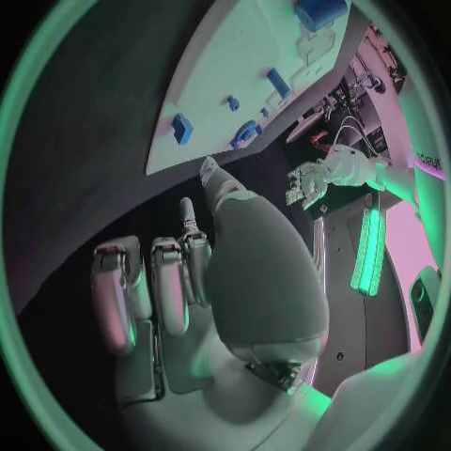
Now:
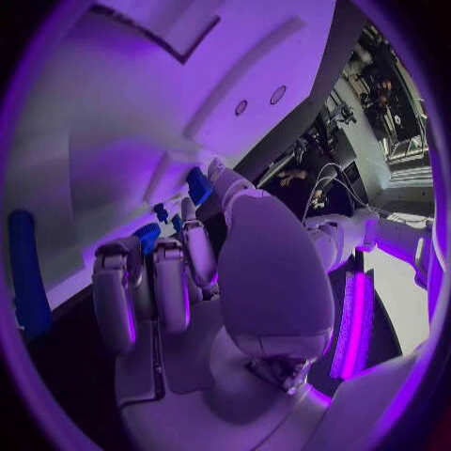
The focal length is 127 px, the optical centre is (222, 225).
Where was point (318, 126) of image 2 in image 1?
[343, 88]
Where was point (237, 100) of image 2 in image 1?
[307, 71]
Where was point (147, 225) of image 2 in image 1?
[252, 120]
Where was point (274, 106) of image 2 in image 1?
[316, 74]
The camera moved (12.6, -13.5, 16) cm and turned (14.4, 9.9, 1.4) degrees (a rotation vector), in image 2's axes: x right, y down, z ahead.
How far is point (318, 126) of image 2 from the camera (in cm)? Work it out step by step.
In image 1: (343, 88)
Lens distortion: too large to triangulate
Depth ≈ 40.4 cm
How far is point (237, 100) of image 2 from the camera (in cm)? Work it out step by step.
In image 1: (307, 71)
Lens distortion: too large to triangulate
Depth ≈ 7.7 cm
